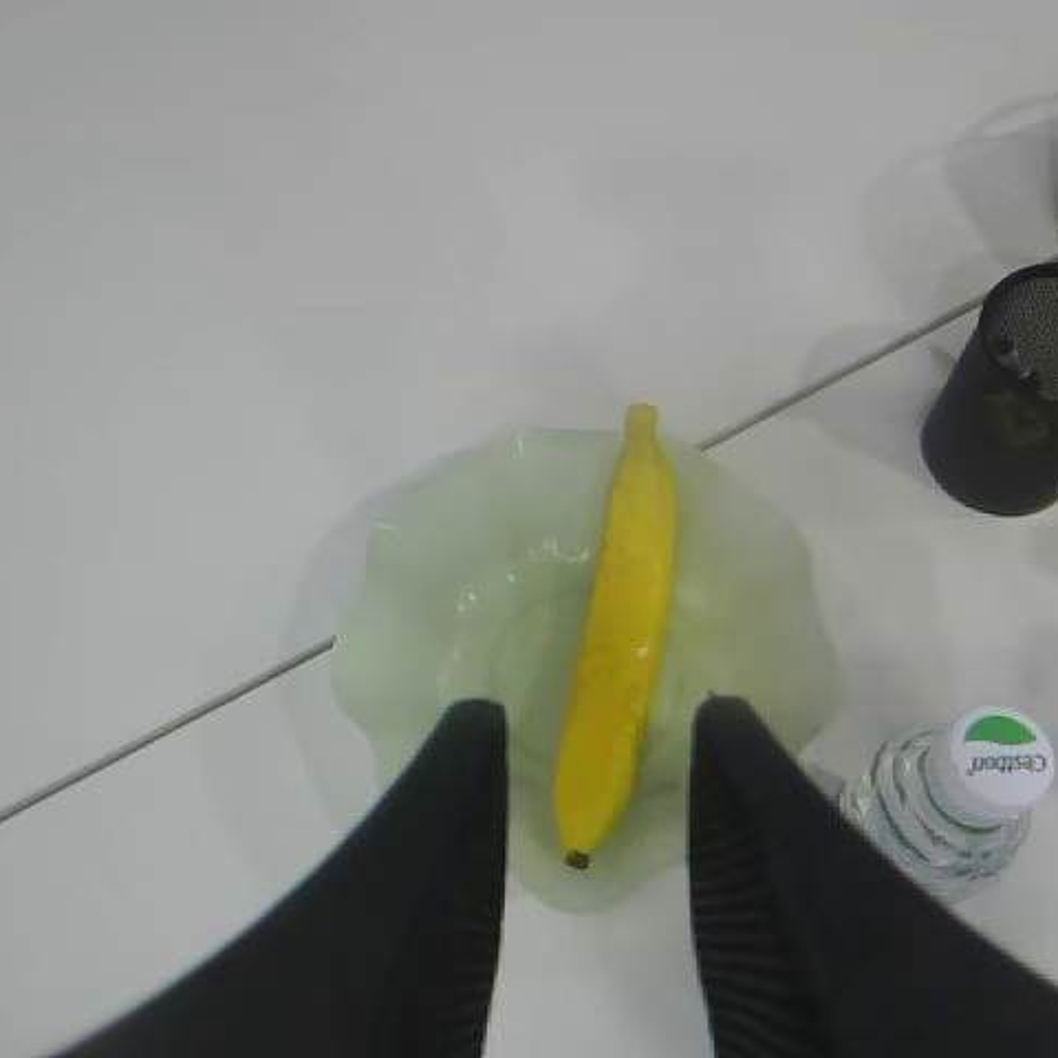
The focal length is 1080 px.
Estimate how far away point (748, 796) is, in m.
0.094
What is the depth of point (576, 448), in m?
0.523
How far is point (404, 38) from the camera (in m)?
0.732
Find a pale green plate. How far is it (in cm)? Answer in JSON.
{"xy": [472, 607], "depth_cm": 53.1}
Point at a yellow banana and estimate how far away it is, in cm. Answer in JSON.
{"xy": [624, 638], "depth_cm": 49.4}
